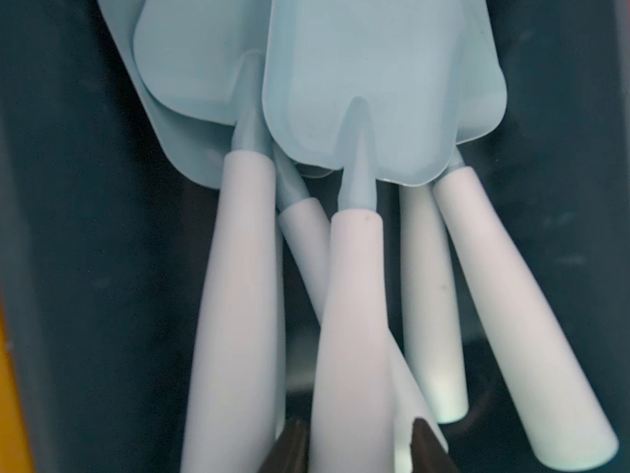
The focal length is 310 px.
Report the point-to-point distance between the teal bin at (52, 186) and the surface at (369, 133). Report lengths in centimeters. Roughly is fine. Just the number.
9
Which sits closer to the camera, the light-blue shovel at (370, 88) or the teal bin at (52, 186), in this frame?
teal bin
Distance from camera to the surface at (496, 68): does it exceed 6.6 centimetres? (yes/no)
Yes.
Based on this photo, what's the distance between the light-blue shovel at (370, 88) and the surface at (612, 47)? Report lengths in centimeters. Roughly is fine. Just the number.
8
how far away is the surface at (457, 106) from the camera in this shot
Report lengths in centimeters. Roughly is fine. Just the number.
11
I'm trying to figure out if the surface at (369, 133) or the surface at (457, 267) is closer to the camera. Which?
surface at (369, 133)
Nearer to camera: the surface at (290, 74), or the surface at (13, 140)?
surface at (13, 140)
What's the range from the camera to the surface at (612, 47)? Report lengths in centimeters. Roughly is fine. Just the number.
9
